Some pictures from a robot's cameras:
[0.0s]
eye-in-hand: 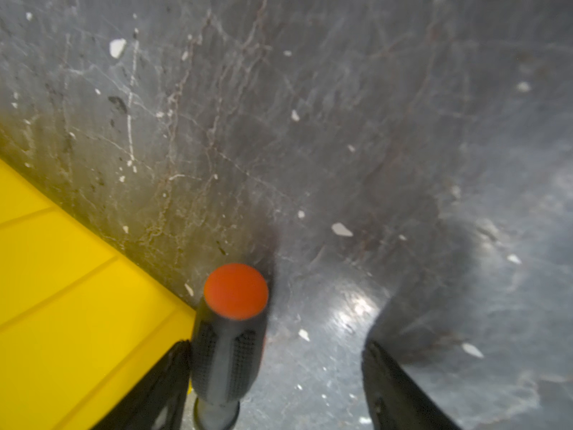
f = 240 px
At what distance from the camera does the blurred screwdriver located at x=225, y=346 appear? Estimated at 0.078 m.
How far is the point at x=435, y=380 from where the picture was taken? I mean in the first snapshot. Roughly 0.089 m.
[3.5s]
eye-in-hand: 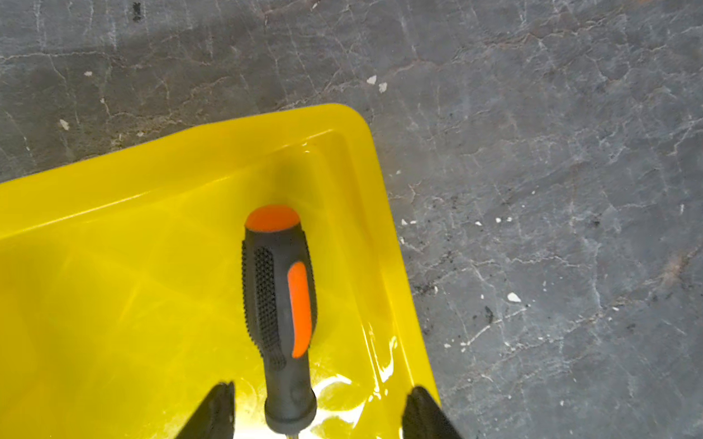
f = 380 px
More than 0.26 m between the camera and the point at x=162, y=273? No.
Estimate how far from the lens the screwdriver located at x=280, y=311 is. 0.131 m or so.
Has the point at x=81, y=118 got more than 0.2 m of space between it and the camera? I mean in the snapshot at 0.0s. No.
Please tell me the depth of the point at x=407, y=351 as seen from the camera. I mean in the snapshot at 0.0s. It's 0.089 m away.
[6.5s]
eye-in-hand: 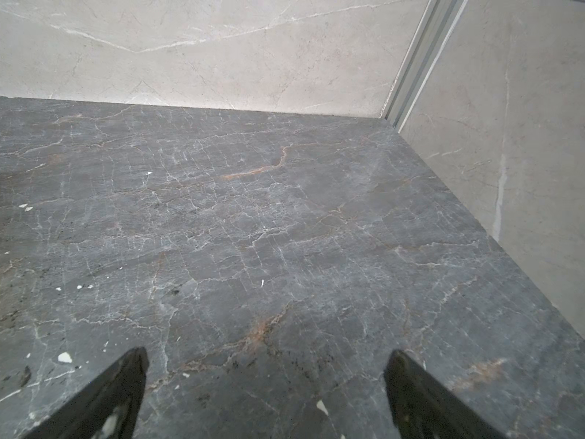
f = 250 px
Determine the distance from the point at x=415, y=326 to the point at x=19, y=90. It comes to 0.578 m.
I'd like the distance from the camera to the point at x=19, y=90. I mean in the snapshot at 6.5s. Somewhere near 0.325 m.
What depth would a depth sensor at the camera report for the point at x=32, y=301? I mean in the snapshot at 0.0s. The point at x=32, y=301 sits about 0.091 m away.
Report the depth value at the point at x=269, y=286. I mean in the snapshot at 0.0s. 0.101 m, roughly.
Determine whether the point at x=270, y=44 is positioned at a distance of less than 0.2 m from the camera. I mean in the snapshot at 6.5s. No.
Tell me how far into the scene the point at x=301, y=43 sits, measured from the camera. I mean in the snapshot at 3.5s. Close to 0.199 m.
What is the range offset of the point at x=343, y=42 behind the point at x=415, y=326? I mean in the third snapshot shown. By about 0.186 m.
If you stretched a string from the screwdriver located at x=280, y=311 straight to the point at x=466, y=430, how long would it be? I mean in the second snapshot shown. Close to 0.175 m.
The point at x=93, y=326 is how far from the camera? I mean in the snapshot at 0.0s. Close to 0.095 m.
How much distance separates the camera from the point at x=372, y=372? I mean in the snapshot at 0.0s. That's 0.087 m.
